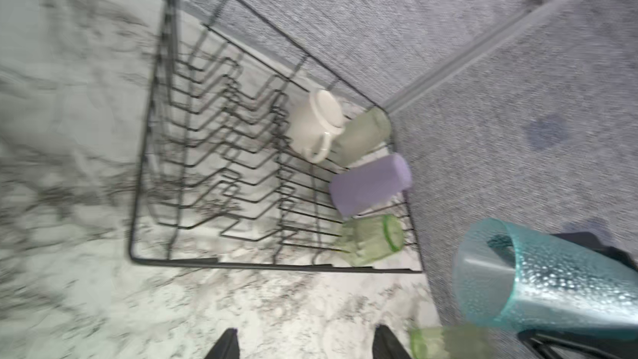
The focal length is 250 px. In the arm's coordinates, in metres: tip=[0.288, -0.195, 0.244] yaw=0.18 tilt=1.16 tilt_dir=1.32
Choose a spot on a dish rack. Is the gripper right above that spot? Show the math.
Dish rack: at (244, 265)
Spot straight below the gripper: (129, 350)
Offset right in the image ≈ 0.042 m
Offset up in the image ≈ 0.058 m
Image right, in the arm's axes = (cos(yaw), sin(yaw)) = (cos(0.18), sin(0.18)) = (0.984, 0.179)
Image up, in the arm's axes = (-sin(yaw), cos(yaw)) = (-0.179, 0.984)
Move = offset right × image right + offset up × image up = 0.042 × (0.984, 0.179) + 0.058 × (-0.179, 0.984) = (0.031, 0.065) m
Target = tip + move = (0.288, -0.195) + (0.031, 0.065) = (0.319, -0.130) m
Length of the move = √(0.031² + 0.065²) = 0.072 m
Lined up (within 0.02 m)? 0.072 ≥ 0.02, so no
